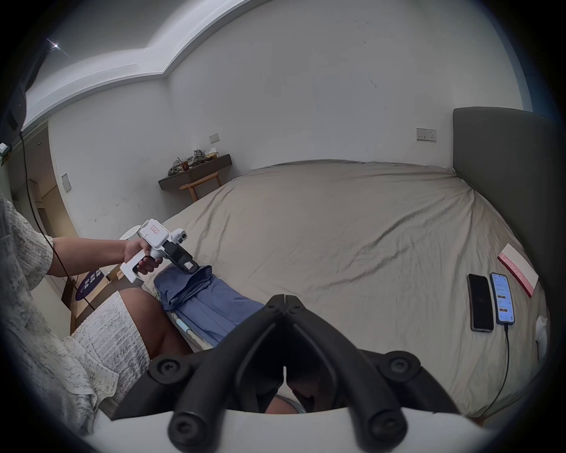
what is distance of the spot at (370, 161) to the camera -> About 1.196 m
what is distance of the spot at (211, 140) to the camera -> About 1.819 m
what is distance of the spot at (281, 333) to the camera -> About 0.079 m
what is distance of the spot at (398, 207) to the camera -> About 0.562 m
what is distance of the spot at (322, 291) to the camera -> About 0.354 m
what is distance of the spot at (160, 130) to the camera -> About 1.723 m
